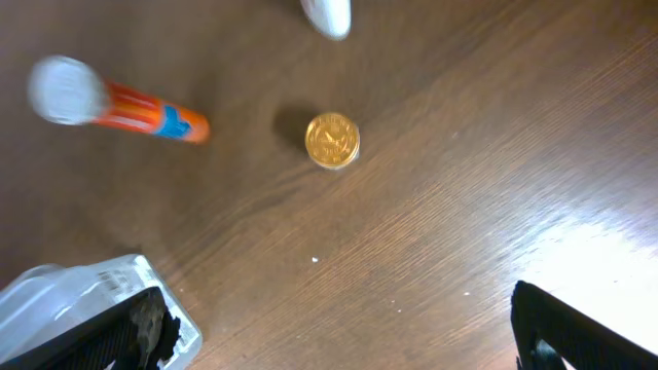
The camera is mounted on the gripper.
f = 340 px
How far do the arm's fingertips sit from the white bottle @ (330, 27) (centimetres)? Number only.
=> 24.1
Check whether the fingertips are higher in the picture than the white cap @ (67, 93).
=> No.
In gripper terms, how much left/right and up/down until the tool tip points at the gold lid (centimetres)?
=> 0.4 to the right and 0.4 up
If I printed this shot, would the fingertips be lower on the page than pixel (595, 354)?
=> No.
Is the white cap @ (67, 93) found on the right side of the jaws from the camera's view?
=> No.
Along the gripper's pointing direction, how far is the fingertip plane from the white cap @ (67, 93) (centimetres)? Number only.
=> 10.3
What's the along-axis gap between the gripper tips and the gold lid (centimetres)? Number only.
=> 16.5
